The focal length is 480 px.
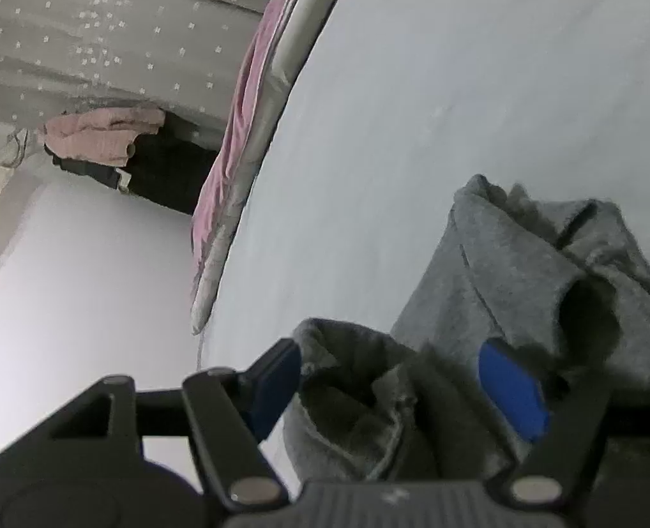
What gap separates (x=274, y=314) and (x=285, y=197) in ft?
0.610

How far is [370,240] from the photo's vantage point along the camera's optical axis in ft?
1.066

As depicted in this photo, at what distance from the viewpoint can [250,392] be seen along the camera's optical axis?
99 mm

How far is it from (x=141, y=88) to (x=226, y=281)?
1835 mm

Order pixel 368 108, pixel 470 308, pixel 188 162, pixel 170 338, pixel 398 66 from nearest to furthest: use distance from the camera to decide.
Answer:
pixel 470 308
pixel 398 66
pixel 368 108
pixel 170 338
pixel 188 162

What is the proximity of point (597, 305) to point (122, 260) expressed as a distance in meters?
2.681

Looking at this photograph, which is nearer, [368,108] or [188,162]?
[368,108]

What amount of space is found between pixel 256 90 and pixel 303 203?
524 mm

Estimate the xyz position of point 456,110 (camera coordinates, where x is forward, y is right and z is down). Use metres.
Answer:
(0.246, 0.072, -0.086)

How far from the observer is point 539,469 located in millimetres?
58

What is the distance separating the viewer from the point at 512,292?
0.446 ft

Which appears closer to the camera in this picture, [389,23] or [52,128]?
[389,23]

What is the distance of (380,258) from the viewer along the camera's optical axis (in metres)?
0.301

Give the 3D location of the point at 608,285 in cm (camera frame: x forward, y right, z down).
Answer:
(11.1, 7.5, 0.7)

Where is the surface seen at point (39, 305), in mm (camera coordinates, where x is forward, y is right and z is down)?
(2141, -1493, 230)

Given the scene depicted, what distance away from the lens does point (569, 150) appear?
153 mm

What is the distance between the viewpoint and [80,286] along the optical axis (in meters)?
2.306

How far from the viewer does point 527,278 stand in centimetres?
13.0

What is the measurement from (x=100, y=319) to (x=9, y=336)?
513mm

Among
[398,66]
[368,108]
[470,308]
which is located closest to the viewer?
[470,308]

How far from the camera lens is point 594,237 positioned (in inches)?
4.74

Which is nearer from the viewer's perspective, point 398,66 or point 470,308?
point 470,308

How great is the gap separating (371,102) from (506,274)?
29.9 centimetres
